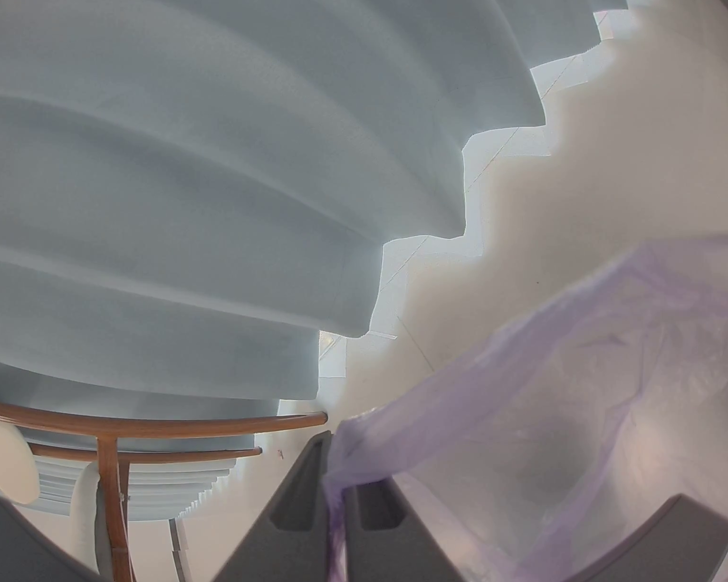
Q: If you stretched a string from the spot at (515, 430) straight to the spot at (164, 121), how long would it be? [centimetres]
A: I'd say 48.4 cm.
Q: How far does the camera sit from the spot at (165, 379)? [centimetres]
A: The spot at (165, 379) sits about 26.2 cm away.
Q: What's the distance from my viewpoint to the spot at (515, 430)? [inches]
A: Its depth is about 9.2 in.
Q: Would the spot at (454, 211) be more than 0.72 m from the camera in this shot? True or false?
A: false
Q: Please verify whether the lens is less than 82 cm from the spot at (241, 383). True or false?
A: true
